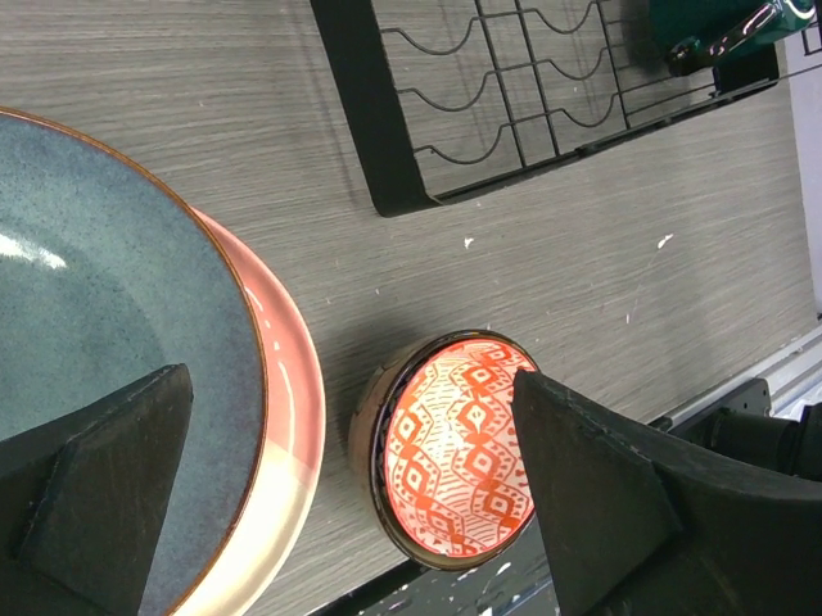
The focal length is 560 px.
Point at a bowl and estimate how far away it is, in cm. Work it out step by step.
Pixel: (433, 442)
Edges: (438, 567), (444, 335)
Size in pixels = sqrt((444 - 438)**2 + (567 - 335)**2) = 232 px
True size ~ 12.0 cm
Distance = focal length * true size / size in pixels = 560 * 12.0 / 232 = 29.0 cm
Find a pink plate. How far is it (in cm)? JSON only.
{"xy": [244, 570], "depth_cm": 24.5}
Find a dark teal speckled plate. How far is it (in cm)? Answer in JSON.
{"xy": [25, 276], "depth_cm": 20.6}
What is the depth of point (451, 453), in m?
0.314
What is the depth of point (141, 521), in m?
0.115
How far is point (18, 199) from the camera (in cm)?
20.0
